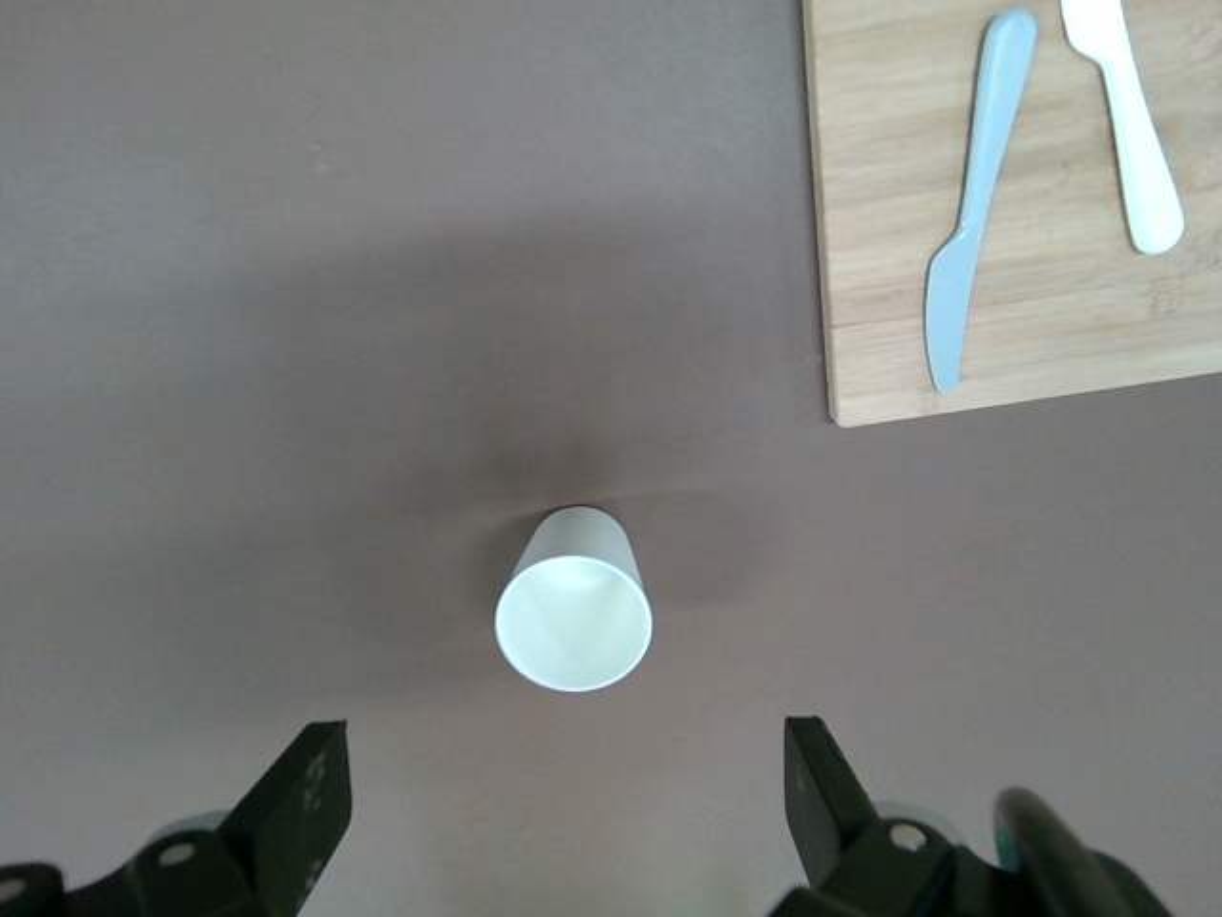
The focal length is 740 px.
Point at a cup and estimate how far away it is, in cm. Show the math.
Pixel: (575, 621)
Endpoints: (541, 685), (622, 529)
Size in pixels = sqrt((622 - 541)^2 + (685 - 529)^2) = 176 px
True size: about 9.2 cm
Distance from the camera = focal length * true size / size in pixels = 740 * 9.2 / 176 = 38.7 cm
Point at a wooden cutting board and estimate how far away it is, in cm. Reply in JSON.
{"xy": [1075, 314], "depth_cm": 37.7}
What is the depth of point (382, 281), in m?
0.380
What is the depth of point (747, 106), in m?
0.352
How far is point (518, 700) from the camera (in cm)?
47.2
